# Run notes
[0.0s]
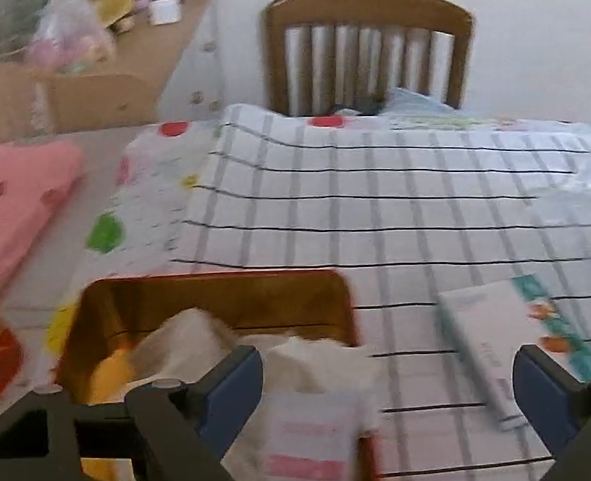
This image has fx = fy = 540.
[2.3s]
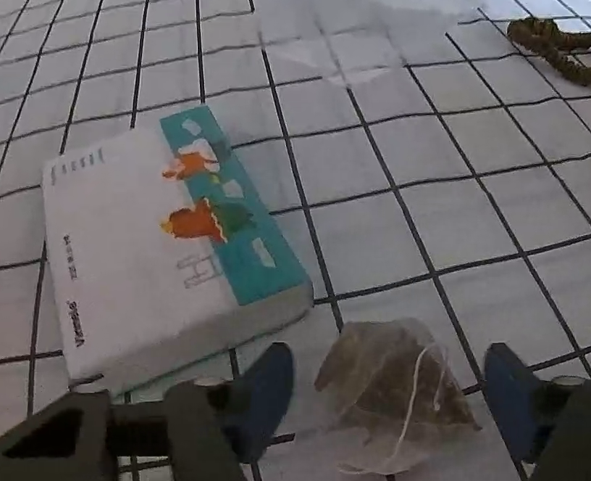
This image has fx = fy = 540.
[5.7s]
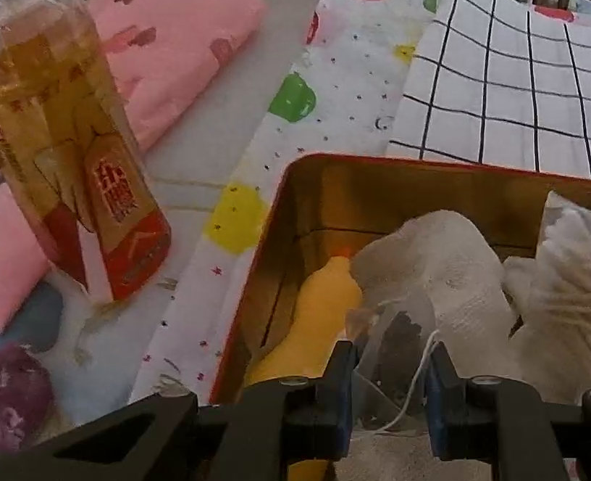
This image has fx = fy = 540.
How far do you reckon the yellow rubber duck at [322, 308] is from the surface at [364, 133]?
Approximately 7.1 inches.
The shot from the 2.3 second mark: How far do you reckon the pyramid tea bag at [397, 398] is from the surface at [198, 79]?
Approximately 8.5 inches.
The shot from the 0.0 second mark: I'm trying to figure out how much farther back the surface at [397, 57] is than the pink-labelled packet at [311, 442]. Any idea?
Approximately 36.0 inches.
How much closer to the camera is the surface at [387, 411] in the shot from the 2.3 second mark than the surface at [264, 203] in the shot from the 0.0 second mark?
14.6 inches.
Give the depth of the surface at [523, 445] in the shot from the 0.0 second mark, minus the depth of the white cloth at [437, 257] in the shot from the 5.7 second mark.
3.6 inches.
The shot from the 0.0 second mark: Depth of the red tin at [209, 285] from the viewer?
Approximately 14.3 inches.
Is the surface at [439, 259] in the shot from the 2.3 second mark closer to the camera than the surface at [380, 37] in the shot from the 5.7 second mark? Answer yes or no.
Yes.
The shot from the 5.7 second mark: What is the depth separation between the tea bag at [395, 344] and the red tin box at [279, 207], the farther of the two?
Approximately 4.1 inches.
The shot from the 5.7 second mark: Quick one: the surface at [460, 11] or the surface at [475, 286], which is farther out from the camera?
The surface at [460, 11].
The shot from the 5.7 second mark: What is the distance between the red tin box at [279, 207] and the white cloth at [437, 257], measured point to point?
Approximately 2.9 inches.
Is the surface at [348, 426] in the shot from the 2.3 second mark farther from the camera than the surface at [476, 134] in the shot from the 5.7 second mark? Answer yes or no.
No.
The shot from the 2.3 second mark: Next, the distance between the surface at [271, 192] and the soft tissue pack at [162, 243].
Approximately 2.4 inches.
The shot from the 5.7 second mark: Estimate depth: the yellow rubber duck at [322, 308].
Approximately 8.6 inches.
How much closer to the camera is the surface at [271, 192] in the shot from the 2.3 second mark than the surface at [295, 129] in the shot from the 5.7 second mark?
5.5 inches.
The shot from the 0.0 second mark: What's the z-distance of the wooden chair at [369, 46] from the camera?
Approximately 46.7 inches.
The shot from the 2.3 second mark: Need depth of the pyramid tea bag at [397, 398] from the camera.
Approximately 6.0 inches.
